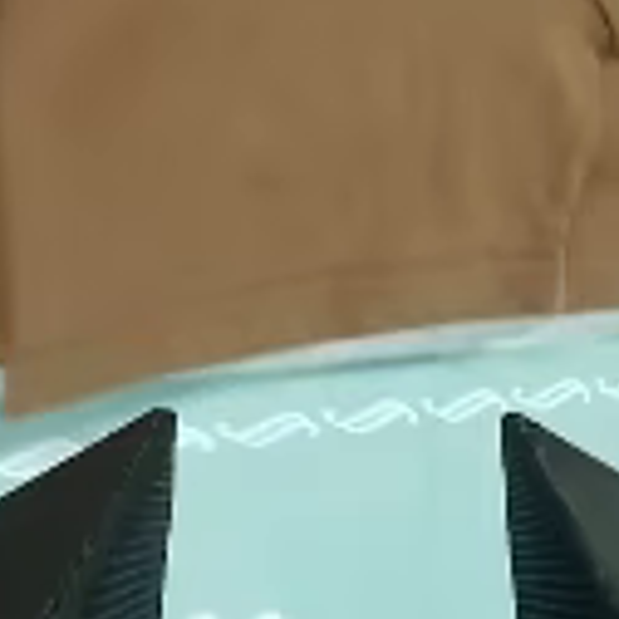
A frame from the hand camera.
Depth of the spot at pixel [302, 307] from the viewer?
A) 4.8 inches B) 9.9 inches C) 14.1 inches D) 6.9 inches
C) 14.1 inches
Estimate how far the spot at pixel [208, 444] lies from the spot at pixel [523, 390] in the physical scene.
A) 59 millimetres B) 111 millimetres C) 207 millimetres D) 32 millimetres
B) 111 millimetres
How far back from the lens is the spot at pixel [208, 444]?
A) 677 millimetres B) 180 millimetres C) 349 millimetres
C) 349 millimetres
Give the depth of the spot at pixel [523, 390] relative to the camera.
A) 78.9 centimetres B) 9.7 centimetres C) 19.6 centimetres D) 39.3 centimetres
D) 39.3 centimetres
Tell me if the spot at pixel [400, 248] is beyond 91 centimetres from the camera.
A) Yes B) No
B) No
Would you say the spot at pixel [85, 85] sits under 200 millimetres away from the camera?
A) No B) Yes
A) No
